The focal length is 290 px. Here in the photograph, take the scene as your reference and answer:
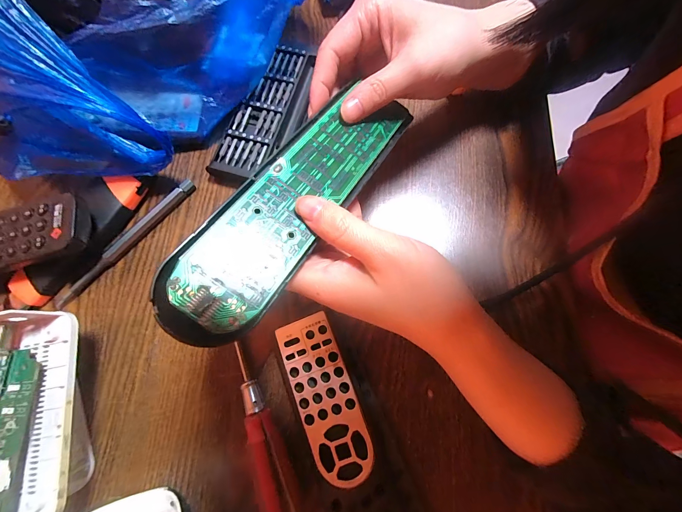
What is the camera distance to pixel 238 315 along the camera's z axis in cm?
12.1

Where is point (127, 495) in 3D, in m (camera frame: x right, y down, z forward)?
(-0.142, 0.159, 0.192)

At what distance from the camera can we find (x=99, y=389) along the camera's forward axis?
21.0cm

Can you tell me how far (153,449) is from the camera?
0.658 ft

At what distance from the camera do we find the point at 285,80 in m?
0.27

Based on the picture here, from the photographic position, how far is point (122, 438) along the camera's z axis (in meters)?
0.20

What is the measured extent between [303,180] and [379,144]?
5.9 cm

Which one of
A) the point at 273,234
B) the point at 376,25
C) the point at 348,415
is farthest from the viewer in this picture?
the point at 348,415

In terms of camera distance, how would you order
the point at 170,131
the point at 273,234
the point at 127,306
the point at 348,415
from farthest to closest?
the point at 170,131, the point at 127,306, the point at 348,415, the point at 273,234

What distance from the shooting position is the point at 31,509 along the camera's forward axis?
0.519 ft

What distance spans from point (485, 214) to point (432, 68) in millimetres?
130

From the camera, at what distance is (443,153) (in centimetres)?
26.9

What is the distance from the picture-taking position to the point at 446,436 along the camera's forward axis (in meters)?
0.20

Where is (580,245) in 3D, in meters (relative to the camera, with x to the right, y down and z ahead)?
(0.189, -0.009, 0.229)

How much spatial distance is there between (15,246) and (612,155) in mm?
423

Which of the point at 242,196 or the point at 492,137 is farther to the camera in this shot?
the point at 492,137

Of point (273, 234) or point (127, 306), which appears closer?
point (273, 234)

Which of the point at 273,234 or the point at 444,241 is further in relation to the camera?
the point at 444,241

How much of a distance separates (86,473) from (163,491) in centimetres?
5.2

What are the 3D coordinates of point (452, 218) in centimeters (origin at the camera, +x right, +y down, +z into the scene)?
(9.6, -3.2, 25.1)

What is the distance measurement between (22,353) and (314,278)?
19.8 cm

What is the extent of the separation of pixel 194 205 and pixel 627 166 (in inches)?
12.77

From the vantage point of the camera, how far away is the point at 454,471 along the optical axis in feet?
0.64
